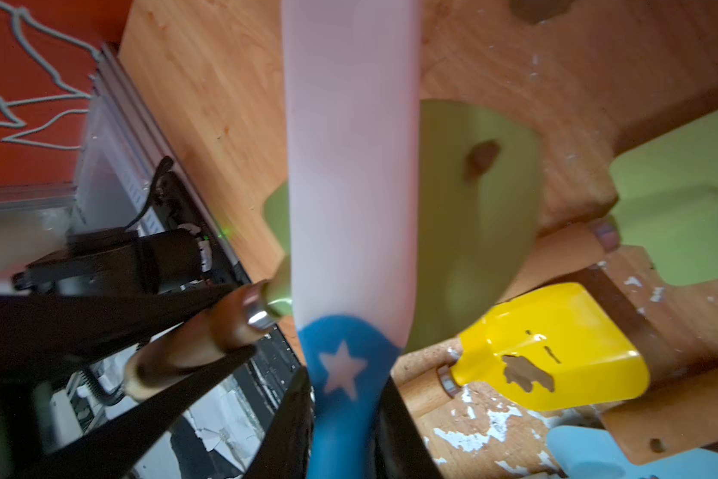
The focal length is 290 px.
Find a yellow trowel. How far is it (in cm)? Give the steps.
Position in the image: (546, 346)
Edge pixels: (512, 300), (528, 408)
Size in pixels = sqrt((528 - 512)**2 + (408 - 300)**2) = 109 px
Actual size ~ 7.2 cm
Distance from the camera = focal length * actual size / size in pixels = 290 * 7.2 / 109 = 19.2 cm
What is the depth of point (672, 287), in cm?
15.5
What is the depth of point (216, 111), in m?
0.315
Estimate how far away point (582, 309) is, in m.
0.162
